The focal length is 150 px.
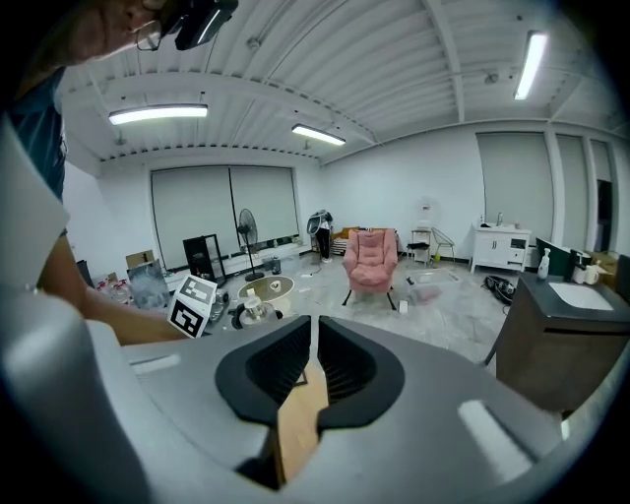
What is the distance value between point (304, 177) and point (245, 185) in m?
1.769

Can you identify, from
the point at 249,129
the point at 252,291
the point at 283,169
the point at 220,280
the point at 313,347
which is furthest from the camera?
the point at 283,169

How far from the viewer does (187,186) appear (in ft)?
8.402

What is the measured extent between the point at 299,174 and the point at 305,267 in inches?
108.04

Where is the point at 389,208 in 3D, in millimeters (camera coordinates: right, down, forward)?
(1792, -974, 3295)

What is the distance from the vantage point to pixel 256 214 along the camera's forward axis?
12.161 feet

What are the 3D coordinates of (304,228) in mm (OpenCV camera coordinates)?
(-305, -616, 4565)

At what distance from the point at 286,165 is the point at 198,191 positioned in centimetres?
239.8

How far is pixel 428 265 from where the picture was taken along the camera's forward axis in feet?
8.398

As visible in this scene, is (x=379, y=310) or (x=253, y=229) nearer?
(x=379, y=310)

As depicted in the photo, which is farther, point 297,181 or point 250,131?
point 297,181

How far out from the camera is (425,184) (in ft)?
8.381

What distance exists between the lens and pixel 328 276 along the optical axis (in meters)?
2.787

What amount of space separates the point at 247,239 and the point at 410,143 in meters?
4.123

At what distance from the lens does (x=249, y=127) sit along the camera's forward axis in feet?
7.182

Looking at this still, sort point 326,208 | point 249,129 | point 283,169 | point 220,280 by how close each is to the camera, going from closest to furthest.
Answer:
point 249,129, point 220,280, point 283,169, point 326,208

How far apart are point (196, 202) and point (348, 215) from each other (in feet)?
12.882

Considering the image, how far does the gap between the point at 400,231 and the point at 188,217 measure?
4.836 meters

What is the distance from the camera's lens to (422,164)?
97.68 inches

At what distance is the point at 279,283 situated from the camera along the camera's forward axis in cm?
143.7

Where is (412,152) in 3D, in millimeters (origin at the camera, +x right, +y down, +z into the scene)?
(2128, -2095, 2547)

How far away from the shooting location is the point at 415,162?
257.3 cm
